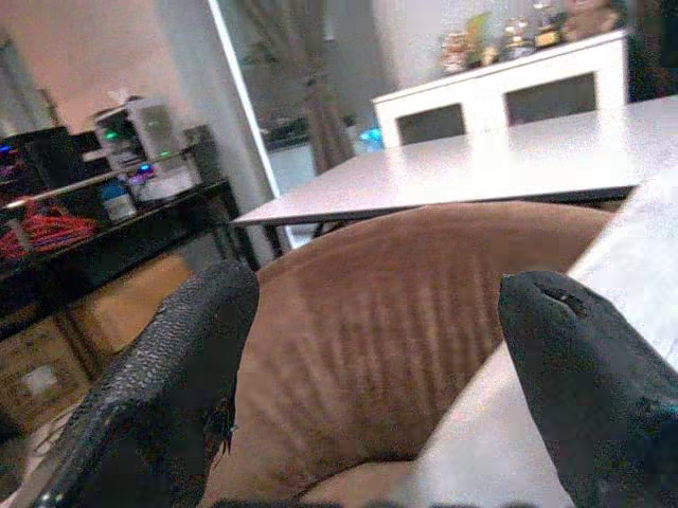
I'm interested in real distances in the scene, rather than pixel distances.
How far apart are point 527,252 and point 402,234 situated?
0.634 ft

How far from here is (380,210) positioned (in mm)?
840

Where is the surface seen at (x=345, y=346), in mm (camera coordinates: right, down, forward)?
(5, 151, 691)

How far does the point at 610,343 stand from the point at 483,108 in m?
1.341

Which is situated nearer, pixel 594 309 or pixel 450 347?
pixel 594 309

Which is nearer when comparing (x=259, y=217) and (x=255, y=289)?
(x=255, y=289)

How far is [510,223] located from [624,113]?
645 mm

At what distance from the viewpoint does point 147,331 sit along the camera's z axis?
0.228 feet

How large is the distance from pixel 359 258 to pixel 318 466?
1.145ft

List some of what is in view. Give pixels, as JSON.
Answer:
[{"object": "pillow", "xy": [477, 467]}]

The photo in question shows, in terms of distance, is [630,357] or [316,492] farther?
[316,492]

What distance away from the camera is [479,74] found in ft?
4.095

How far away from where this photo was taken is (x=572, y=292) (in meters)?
0.079

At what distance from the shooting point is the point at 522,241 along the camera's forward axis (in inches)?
23.79

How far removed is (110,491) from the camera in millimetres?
67

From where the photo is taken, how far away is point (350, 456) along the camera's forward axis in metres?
0.721

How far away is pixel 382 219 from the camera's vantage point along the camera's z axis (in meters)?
0.754

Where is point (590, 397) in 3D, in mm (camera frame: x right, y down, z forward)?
(40, 23, 69)
